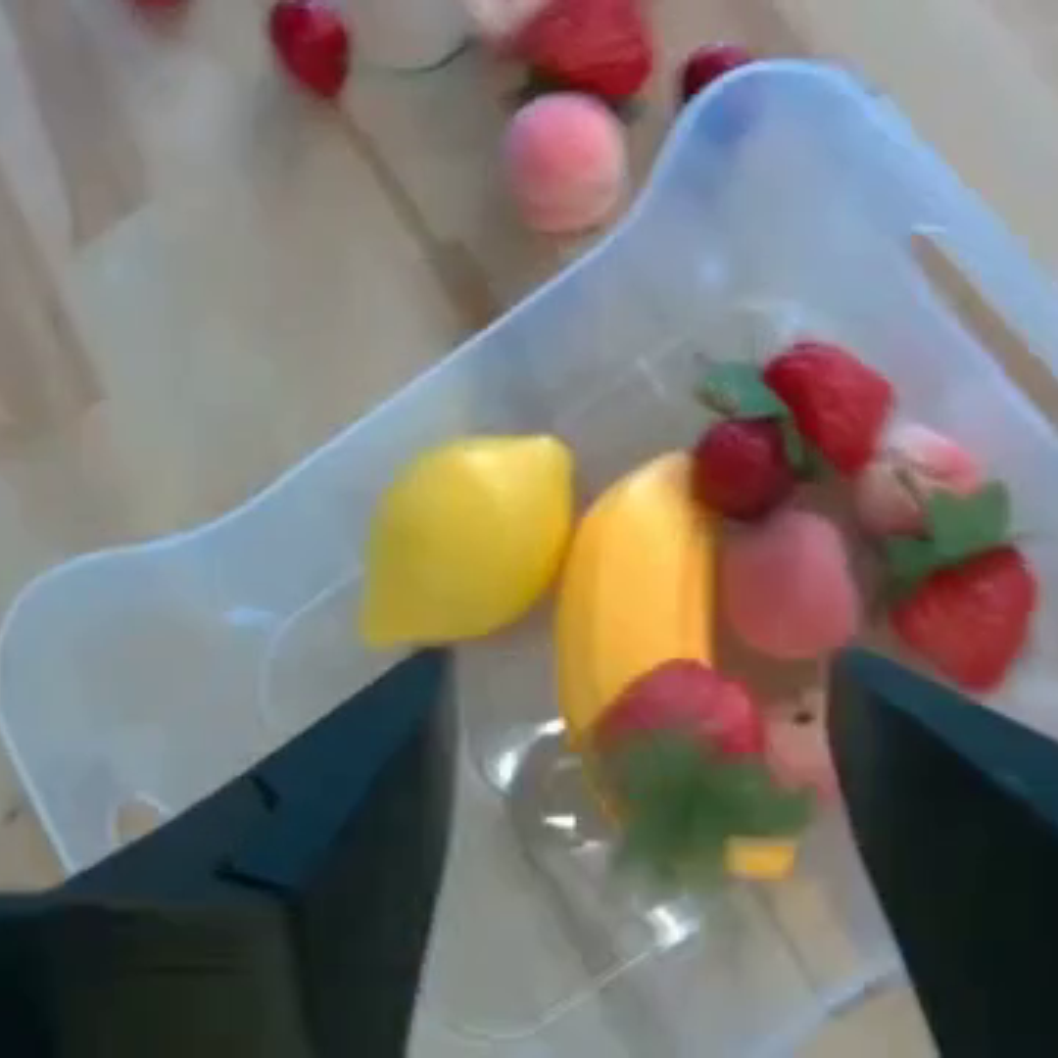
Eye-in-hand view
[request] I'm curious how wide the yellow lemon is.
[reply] About 4.6 centimetres.
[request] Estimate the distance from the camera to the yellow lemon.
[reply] About 21.0 centimetres.
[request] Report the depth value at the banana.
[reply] About 20.6 centimetres.
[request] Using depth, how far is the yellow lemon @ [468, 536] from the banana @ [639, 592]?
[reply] About 3.9 centimetres.
